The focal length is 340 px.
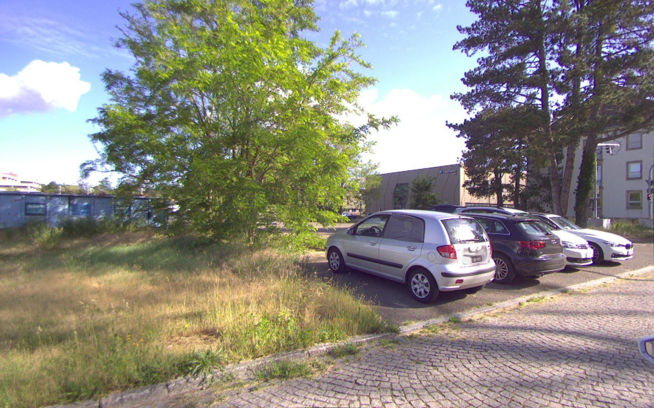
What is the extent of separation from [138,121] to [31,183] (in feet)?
36.1

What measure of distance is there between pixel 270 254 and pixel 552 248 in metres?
6.27

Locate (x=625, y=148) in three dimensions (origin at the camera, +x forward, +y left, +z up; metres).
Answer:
(41.54, -36.68, 6.88)

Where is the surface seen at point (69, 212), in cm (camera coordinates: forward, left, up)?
(1430, 1107, -25)

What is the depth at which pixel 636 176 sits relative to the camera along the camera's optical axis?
40.7 m

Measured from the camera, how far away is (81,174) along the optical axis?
441 inches

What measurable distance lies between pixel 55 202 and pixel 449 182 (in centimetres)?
6004

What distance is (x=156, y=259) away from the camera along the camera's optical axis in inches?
309

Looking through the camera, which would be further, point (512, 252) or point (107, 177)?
point (107, 177)

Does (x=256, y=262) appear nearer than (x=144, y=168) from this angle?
Yes

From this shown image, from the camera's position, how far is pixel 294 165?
8020 millimetres

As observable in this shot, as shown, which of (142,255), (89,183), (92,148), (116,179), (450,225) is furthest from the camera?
(89,183)

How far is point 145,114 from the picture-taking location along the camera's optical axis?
9.75m

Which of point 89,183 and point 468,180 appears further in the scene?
point 468,180

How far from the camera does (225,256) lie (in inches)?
331

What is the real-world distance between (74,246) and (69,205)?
18.4 feet

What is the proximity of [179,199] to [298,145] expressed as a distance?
5.32 metres

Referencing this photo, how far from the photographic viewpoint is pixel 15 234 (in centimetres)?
1196

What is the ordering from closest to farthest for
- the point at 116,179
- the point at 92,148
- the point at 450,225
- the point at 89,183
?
the point at 450,225
the point at 92,148
the point at 116,179
the point at 89,183

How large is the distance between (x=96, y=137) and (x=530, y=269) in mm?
13440

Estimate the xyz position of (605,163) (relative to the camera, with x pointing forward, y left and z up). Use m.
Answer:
(43.26, -35.53, 5.39)

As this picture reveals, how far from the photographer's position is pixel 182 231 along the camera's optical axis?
11310mm

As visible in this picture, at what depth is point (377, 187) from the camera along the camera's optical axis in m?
50.5
